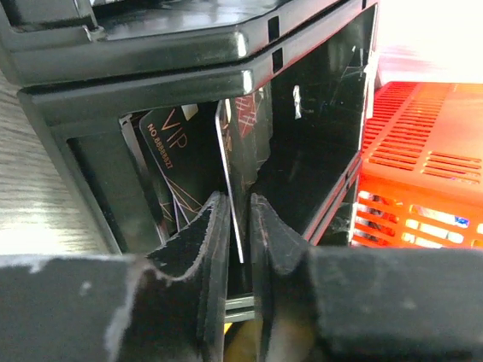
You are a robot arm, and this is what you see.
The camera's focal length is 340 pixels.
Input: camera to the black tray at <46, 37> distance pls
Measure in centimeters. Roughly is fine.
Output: 8 centimetres
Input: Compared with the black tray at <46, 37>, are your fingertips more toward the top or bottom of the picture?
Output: bottom
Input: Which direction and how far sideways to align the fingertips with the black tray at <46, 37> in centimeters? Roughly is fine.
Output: 5 centimetres left
